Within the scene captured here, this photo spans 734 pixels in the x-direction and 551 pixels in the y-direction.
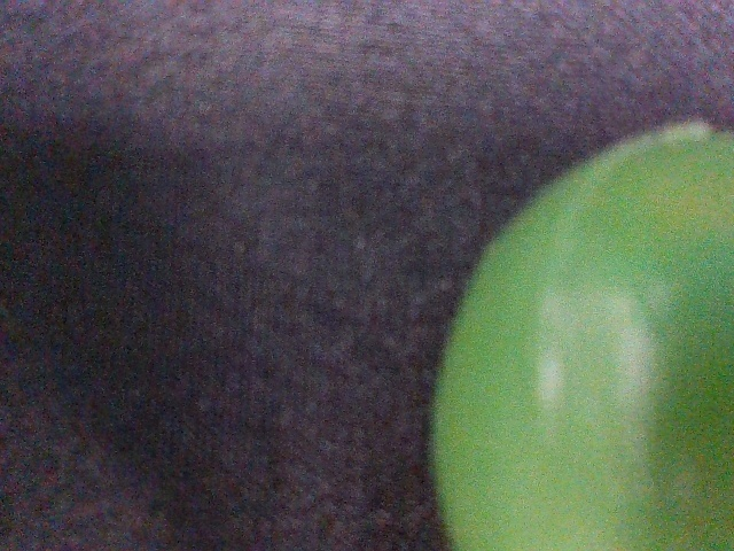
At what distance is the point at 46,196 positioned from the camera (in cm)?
5.0

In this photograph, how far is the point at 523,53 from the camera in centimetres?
4.9

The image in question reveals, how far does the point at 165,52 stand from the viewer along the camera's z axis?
49 millimetres

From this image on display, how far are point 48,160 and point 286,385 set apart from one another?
0.023 meters

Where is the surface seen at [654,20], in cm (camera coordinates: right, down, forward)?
(2.0, -1.8, 4.9)

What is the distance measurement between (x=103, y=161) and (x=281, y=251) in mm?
14

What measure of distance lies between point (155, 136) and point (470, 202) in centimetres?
2.3

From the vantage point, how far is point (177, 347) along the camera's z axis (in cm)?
5.0

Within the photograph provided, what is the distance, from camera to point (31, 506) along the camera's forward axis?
0.050m

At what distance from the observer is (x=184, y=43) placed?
0.162 ft

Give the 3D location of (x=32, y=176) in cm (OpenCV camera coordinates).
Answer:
(-2.4, -0.7, 5.0)

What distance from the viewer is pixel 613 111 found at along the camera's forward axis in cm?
4.9

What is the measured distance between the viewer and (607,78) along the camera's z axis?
0.160ft

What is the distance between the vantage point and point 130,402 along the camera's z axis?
5.0 centimetres

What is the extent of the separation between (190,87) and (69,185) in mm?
11

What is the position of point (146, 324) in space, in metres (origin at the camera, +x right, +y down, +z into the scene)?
(-0.016, 0.003, 0.050)
